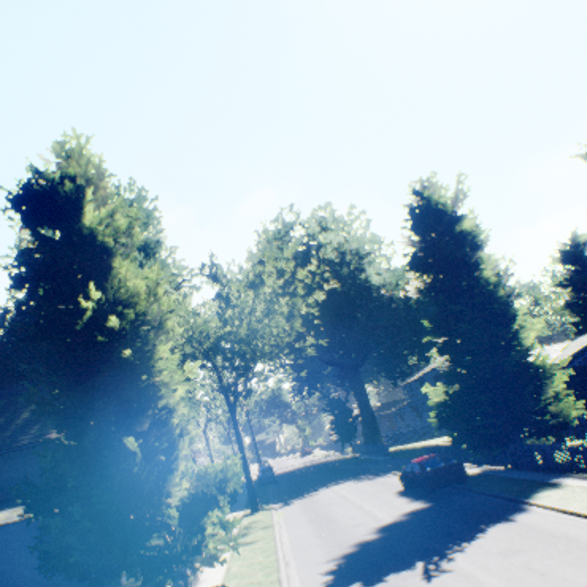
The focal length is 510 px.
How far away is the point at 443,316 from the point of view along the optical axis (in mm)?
27518

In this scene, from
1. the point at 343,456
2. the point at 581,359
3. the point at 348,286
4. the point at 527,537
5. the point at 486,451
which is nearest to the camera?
the point at 527,537

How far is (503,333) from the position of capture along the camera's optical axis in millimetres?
26007

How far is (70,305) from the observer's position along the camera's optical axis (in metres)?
16.7

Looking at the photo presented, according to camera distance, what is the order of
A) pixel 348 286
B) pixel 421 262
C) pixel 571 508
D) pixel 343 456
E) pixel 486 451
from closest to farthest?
pixel 571 508
pixel 486 451
pixel 421 262
pixel 348 286
pixel 343 456

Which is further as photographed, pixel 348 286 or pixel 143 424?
pixel 348 286

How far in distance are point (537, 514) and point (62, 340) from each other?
15670mm

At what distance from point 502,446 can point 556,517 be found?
372 inches

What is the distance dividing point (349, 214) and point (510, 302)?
34533mm

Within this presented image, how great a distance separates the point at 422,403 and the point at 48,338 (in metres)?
66.7

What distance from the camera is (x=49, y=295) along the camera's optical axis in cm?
1647

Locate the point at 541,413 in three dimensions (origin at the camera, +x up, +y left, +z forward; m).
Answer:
(-6.20, -12.16, 26.56)

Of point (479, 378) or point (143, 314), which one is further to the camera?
point (479, 378)

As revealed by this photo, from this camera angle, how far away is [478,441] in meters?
25.5

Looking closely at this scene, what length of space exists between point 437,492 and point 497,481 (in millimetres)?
2725

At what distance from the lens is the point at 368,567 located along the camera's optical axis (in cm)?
1410

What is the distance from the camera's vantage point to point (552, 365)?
25775 millimetres

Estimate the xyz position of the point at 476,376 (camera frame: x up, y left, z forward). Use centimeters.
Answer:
(-441, -901, 2663)

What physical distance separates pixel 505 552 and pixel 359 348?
4303cm

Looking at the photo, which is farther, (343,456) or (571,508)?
(343,456)

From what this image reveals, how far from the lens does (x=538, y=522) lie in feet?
50.6

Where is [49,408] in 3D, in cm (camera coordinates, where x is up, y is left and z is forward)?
(-356, 755, 1449)

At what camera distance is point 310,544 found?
60.9 ft
